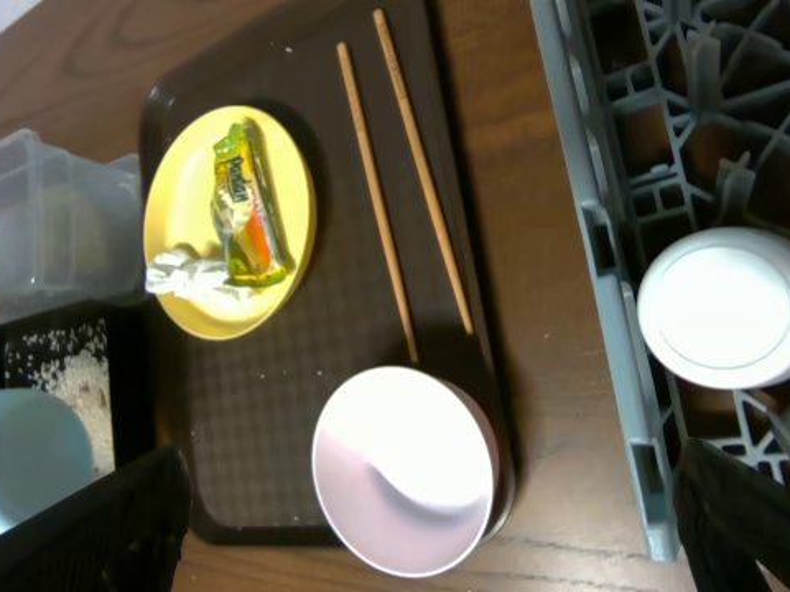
1. If I wanted my jaws lined up with the small white cup at (734, 293), how far would I slide sideways in m?
0.113 meters to the right.
2. what depth is the wooden chopstick at (443, 231) at
Measure in m.
0.345 meters.
3. How far in the gripper's pointing direction does the small white cup at (734, 293) lie beyond the fingertips in m?
0.104 meters.
4. State the lateral offset of the wooden chopstick at (443, 231) with respect to the gripper tips. Measure in m.
0.012 meters to the right.
